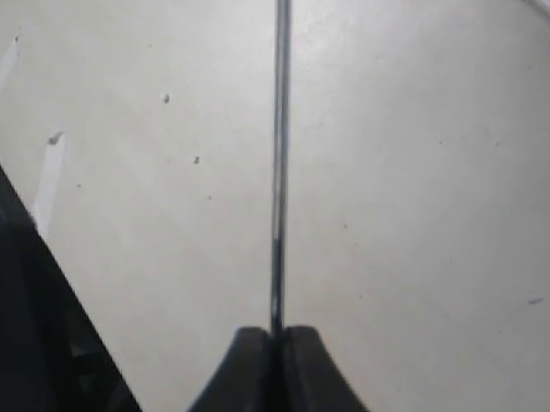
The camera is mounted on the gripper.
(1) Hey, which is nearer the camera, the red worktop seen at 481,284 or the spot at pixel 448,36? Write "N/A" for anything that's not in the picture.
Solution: N/A
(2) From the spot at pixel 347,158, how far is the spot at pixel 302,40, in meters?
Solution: As the crow flies, the spot at pixel 347,158 to the spot at pixel 302,40 is 0.068 metres.
